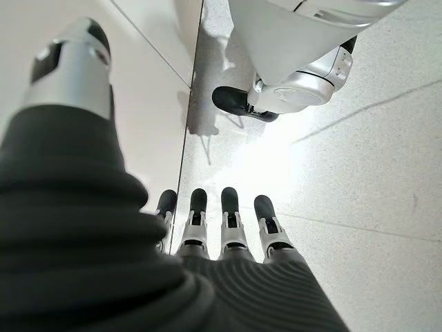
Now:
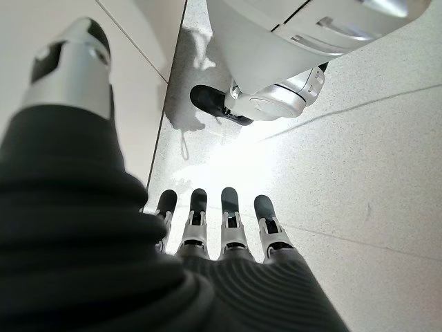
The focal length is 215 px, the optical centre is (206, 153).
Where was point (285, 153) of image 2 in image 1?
[315, 146]
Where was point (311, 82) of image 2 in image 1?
[338, 65]
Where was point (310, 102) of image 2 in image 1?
[339, 86]
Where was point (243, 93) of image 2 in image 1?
[267, 85]
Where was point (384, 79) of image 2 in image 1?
[418, 59]
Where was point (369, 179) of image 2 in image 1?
[413, 167]
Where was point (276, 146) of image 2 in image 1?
[305, 140]
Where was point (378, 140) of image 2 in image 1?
[419, 123]
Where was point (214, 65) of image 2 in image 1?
[233, 65]
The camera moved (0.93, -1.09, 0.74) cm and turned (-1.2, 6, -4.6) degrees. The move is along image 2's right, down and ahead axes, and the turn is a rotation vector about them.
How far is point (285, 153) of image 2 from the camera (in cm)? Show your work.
Match in image 1: (315, 146)
Lens distortion: small
Without the rotation = (315, 146) rotated by (1.2, -6, 4.6) degrees = (288, 149)
Disparity in y = 149 - 153 = -4 px, too small to triangulate
Depth by eye: about 63.6 cm
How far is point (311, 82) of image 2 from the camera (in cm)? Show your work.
Match in image 1: (338, 65)
Lens distortion: small
Without the rotation = (338, 65) rotated by (1.2, -6, 4.6) degrees = (316, 74)
Disparity in y = 74 - 82 = -8 px, too small to triangulate
Depth by eye: about 30.8 cm
